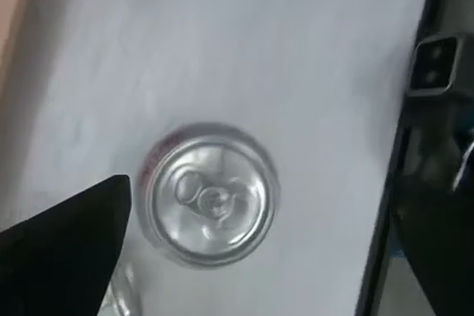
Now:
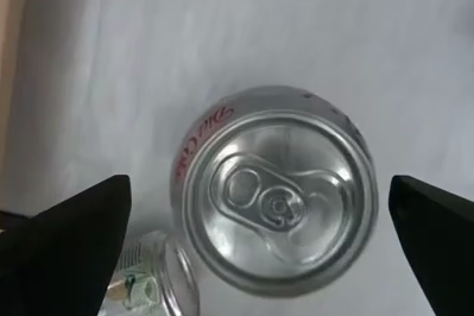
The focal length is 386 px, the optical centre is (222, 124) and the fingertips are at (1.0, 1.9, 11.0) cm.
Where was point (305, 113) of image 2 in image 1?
[233, 139]
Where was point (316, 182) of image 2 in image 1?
[238, 187]
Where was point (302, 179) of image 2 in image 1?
[228, 185]
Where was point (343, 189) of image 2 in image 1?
[256, 193]
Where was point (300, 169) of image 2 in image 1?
[227, 178]
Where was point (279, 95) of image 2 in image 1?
[219, 127]
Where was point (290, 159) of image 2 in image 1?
[222, 170]
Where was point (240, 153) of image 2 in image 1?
[188, 164]
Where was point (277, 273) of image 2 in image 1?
[209, 251]
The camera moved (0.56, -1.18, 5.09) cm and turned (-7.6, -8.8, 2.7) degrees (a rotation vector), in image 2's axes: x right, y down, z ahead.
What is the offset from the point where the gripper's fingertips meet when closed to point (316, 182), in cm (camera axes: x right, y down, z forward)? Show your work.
In image 1: (238, 187)
Lens distortion: small
Without the rotation = (238, 187) rotated by (7.6, 8.8, -2.7) degrees = (300, 134)
Shift in y = 134 − 182 = -48 px
Pixels from centre = 134 − 124 = 10 px
Depth = (focal length × move down − pixels from centre × move ahead) / shift = (386 × (-1.18) − 10 × 5.09) / (-48) = (-455.48 − 50.9) / (-48) = -506.38 / (-48) = 10.5 cm
Right of the camera = (x − centre x) × depth / focal length = (316 − 222) × 10.5 / 386 = 2.6 cm
Down from the camera = (y − centre y) × depth / focal length = (182 − 124) × 10.5 / 386 = 1.6 cm
Offset = (right, down, depth) − fingertips = (2.6, 1.6, 10.5) − (1.0, 1.9, 11.0) = (1.6, -0.3, -0.5) cm
Between the fingers? yes
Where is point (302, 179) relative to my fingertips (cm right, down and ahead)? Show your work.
In image 1: (228, 185)
Lens distortion: small
Without the rotation = (228, 185) rotated by (7.6, 8.8, -2.7) degrees = (289, 132)
Shift in y = 132 − 179 = -47 px
Pixels from centre = 132 − 124 = 8 px
Depth = (focal length × move down − pixels from centre × move ahead) / shift = (386 × (-1.18) − 8 × 5.09) / (-47) = (-455.48 − 40.72) / (-47) = -496.2 / (-47) = 10.6 cm
Right of the camera = (x − centre x) × depth / focal length = (302 − 222) × 10.6 / 386 = 2.2 cm
Down from the camera = (y − centre y) × depth / focal length = (179 − 124) × 10.6 / 386 = 1.5 cm
Offset = (right, down, depth) − fingertips = (2.2, 1.5, 10.6) − (1.0, 1.9, 11.0) = (1.2, -0.4, -0.4) cm
Between the fingers? yes
